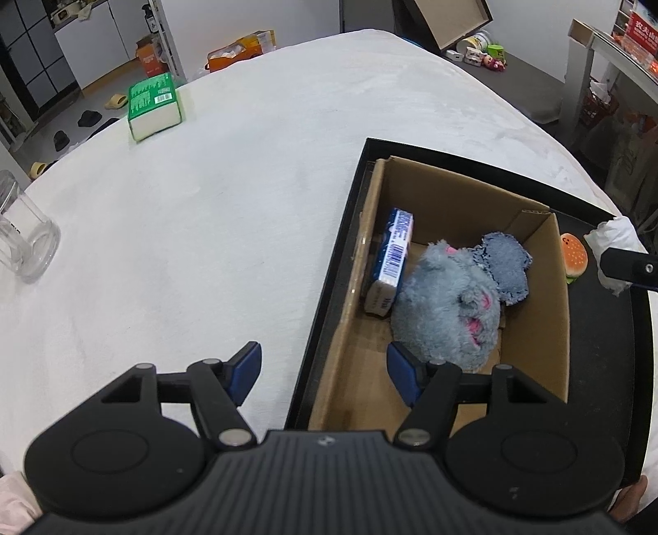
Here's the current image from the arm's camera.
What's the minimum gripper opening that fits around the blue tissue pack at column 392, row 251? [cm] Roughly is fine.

My estimate is 2 centimeters.

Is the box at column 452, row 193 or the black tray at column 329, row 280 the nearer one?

the box

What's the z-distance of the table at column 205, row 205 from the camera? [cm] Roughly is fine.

33 centimeters, roughly.

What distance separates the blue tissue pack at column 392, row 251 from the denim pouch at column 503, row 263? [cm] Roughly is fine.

About 9 centimeters, straight-line.

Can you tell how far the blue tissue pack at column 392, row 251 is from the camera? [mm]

Estimated at 214 millimeters.

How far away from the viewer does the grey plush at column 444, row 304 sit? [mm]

It's roughly 188 millimeters from the lens.

